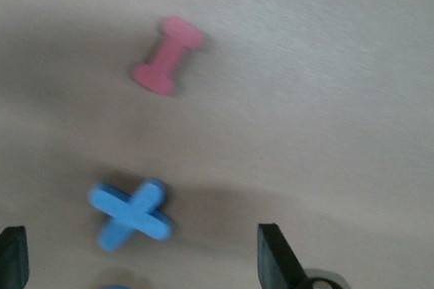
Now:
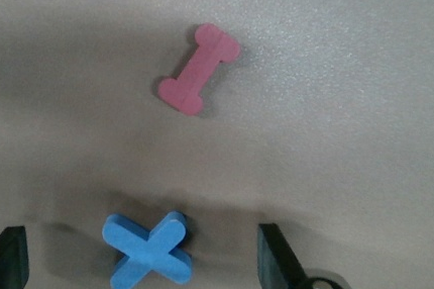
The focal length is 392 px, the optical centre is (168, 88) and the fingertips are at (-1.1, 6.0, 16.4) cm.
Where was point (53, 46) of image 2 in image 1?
[42, 40]
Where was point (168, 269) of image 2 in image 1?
[149, 228]
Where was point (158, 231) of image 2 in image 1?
[138, 195]
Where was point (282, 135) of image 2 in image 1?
[244, 111]
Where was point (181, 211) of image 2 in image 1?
[157, 178]
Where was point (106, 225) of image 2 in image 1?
[92, 192]
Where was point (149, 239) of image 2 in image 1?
[131, 202]
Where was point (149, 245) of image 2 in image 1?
[131, 207]
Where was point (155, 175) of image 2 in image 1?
[133, 147]
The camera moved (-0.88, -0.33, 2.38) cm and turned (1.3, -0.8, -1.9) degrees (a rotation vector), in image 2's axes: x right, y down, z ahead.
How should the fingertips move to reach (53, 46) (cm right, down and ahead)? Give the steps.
In image 1: (42, 40)
Lens distortion: small
With the camera's turn undone = (42, 40) rotated by (-1.3, 0.8, 1.9) degrees = (50, 45)
Parallax in x = 50 - 53 = -3 px, too small to triangulate
Depth by eye ~ 14.6 cm
Right of the camera = (x - centre x) * depth / focal length = (53 - 168) * 14.6 / 392 = -4.3 cm
Down from the camera = (y - centre y) * depth / focal length = (46 - 88) * 14.6 / 392 = -1.6 cm
Offset = (right, down, depth) - fingertips = (-4.3, -1.6, 14.6) - (-1.1, 6.0, 16.4) = (-3.2, -7.6, -1.8) cm
Between the fingers? no
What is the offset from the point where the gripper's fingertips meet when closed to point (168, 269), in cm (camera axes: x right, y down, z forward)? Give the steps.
In image 1: (149, 228)
Lens distortion: small
With the camera's turn undone = (149, 228) rotated by (-1.3, 0.8, 1.9) degrees = (150, 237)
Parallax in y = 237 - 269 = -32 px
Pixels from centre = 237 - 88 = 149 px
Depth = (focal length * move down - pixels from centre * move ahead) / parallax = (392 * (-0.33) - 149 * 2.38) / (-32) = (-129.36 - 354.62) / (-32) = -483.98 / (-32) = 15.1 cm
Right of the camera = (x - centre x) * depth / focal length = (168 - 168) * 15.1 / 392 = 0.0 cm
Down from the camera = (y - centre y) * depth / focal length = (269 - 88) * 15.1 / 392 = 7.0 cm
Offset = (right, down, depth) - fingertips = (0.0, 7.0, 15.1) - (-1.1, 6.0, 16.4) = (1.1, 1.0, -1.3) cm
Between the fingers? yes
